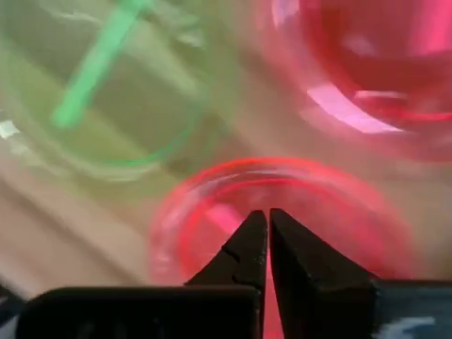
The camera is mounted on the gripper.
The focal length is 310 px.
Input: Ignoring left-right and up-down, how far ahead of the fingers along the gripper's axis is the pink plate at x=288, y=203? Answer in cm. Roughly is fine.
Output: ~6 centimetres.
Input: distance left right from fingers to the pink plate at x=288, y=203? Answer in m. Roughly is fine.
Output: 0.02 metres to the right.
